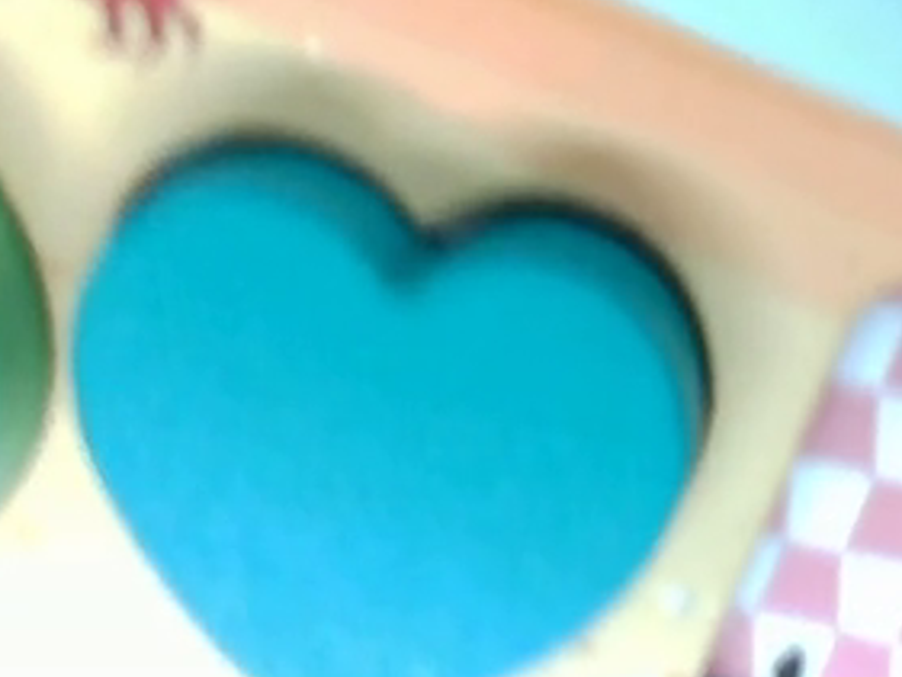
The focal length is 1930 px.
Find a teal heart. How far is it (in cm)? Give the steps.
Position in the image: (377, 425)
Opposite edges: (78, 385), (669, 522)
Span in pixels = √((669 − 78)² + (522 − 385)²) = 607 px
Real span ≈ 3.2 cm
Distance from the camera = focal length × real span / span in pixels = 1930 × 3.2 / 607 = 10.2 cm
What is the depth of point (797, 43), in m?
0.101
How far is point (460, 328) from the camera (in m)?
0.101
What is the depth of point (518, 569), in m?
0.106
